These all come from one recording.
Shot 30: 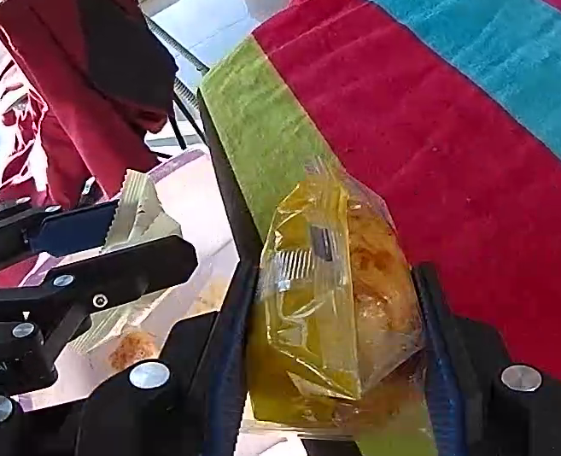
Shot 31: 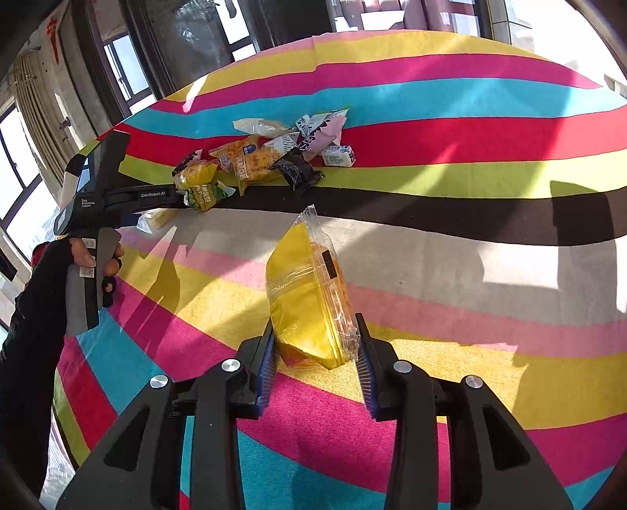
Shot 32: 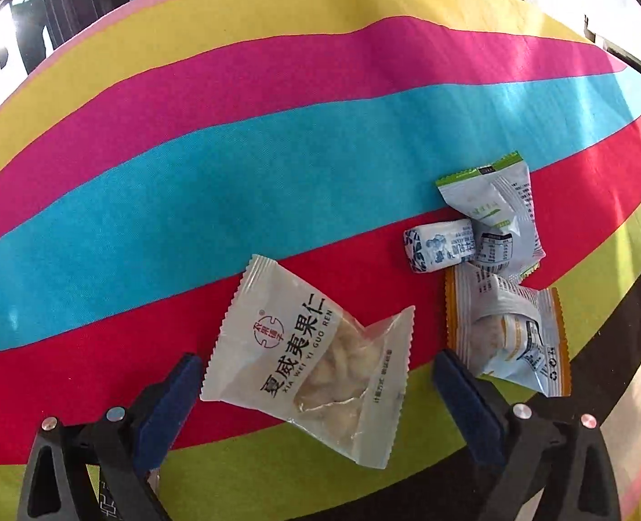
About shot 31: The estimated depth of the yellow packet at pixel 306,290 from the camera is 10 centimetres.
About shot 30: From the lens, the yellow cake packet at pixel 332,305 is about 10 centimetres away.
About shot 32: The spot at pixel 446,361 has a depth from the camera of 9 centimetres.
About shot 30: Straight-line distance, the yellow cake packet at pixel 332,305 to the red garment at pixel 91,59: 72 centimetres.
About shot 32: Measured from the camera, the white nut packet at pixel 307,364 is 9 centimetres away.
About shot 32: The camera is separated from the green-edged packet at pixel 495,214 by 10 centimetres.
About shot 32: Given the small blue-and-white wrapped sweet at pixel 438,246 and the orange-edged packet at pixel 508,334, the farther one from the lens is the small blue-and-white wrapped sweet.
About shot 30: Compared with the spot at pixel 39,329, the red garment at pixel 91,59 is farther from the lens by 57 centimetres.
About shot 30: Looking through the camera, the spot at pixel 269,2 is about 186 centimetres away.
